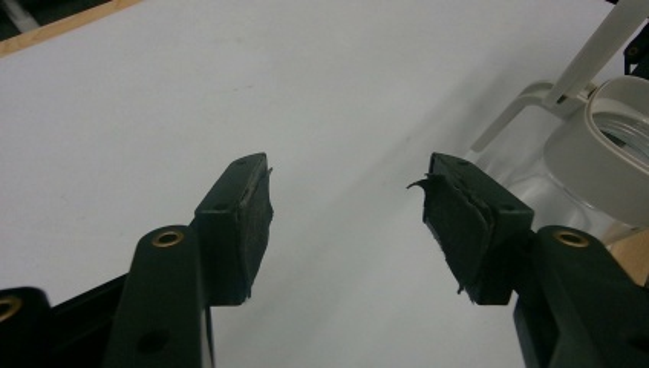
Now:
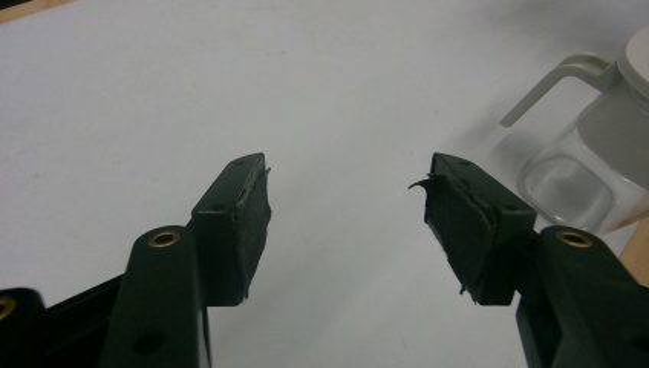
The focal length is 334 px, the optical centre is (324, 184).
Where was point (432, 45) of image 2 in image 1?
[403, 66]
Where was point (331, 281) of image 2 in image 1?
[310, 324]
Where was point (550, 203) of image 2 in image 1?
hidden
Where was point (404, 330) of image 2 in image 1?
out of view
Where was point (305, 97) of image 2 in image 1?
[277, 131]
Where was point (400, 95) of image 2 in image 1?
[372, 122]
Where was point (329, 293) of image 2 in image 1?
[309, 338]
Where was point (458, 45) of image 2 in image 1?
[428, 64]
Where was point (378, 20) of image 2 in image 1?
[348, 44]
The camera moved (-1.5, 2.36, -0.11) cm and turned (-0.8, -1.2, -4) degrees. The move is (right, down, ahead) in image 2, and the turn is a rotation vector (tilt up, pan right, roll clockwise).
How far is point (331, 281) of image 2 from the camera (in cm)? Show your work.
Match in image 1: (310, 324)
Lens distortion: small
Corrected for the turn = (310, 324) rotated by (0.8, 1.2, 4) degrees = (308, 317)
Parallax in y = 317 - 281 = 36 px
Pixels from centre = 317 - 184 = 133 px
Depth = (focal length · move down - pixels from centre · move ahead) / parallax = (334 · 2.36 - 133 · (-0.11)) / 36 = (788.24 - (-14.63)) / 36 = 802.87 / 36 = 22.3 cm
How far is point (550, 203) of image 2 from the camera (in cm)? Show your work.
Match in image 1: hidden, so can't triangulate
Estimated depth ≈ 24.3 cm
